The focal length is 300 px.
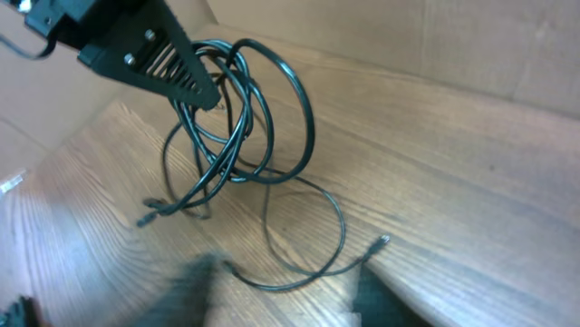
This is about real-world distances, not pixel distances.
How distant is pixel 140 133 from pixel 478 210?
0.704 metres

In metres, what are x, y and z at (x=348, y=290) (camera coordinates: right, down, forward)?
(0.076, 0.160, 0.368)

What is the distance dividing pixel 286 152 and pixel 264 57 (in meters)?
0.318

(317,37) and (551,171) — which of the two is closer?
(551,171)

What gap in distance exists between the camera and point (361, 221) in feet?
1.355

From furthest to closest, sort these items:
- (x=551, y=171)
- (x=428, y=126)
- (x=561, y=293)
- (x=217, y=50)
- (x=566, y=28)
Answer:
(x=428, y=126), (x=551, y=171), (x=566, y=28), (x=561, y=293), (x=217, y=50)

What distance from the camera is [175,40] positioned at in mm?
199

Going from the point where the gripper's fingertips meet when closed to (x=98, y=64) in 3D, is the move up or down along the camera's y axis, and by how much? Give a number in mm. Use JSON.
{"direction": "up", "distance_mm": 96}

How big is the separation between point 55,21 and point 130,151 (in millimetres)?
585

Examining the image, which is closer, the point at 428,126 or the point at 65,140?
the point at 428,126

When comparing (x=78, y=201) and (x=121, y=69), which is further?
(x=78, y=201)

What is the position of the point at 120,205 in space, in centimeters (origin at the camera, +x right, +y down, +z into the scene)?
(-33.8, 8.8, 59.1)

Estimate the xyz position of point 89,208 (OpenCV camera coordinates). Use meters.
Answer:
(-0.418, 0.098, 0.616)

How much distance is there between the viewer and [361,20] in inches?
20.99

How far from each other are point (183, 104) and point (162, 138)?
49.7 centimetres

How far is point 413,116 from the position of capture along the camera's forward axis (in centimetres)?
48.6

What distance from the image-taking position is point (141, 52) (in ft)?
0.637

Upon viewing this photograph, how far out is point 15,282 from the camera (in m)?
0.562

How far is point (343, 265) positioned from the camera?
38.7cm

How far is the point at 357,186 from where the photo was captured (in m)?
0.445

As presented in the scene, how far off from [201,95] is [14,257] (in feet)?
2.217

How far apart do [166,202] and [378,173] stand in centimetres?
38.6

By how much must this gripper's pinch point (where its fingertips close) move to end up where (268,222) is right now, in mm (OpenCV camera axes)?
(-29, 60, 364)

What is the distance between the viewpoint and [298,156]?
20.29 inches

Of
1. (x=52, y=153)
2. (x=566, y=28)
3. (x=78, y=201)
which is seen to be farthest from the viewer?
(x=52, y=153)

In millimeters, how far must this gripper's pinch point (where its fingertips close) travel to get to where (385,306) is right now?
36

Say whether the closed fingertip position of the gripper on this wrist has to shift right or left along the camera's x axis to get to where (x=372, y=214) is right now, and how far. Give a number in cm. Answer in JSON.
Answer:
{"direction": "right", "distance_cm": 12.0}
